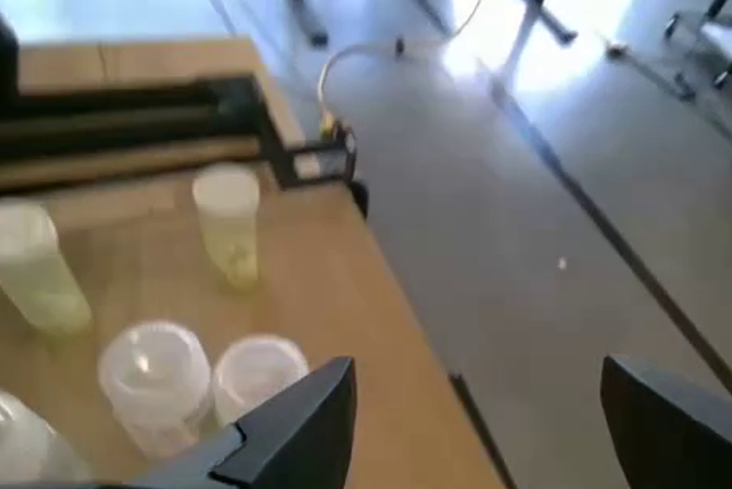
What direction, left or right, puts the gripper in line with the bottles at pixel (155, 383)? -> Left for the bottles at pixel (155, 383).
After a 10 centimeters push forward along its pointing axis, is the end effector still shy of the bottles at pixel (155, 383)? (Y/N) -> N
